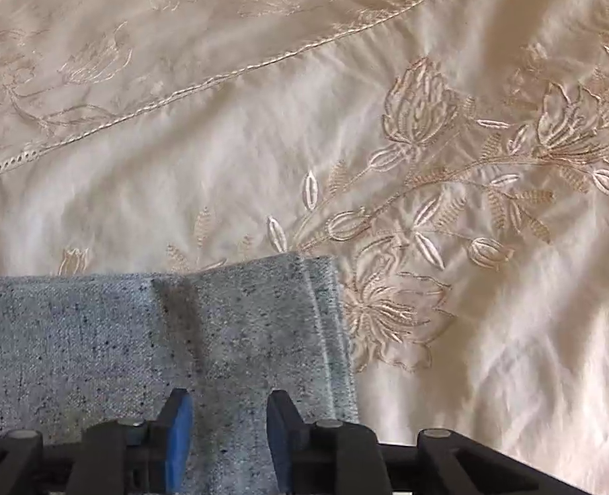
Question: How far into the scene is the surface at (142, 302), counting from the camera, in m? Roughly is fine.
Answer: 0.19 meters

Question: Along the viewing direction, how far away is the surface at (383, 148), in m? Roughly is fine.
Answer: 0.24 meters

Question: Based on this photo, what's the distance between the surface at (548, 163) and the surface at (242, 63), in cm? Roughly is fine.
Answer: 17 centimeters

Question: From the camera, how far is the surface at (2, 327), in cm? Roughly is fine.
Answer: 18 centimeters

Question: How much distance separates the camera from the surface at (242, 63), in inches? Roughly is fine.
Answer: 11 inches

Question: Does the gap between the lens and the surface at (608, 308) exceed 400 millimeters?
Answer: no

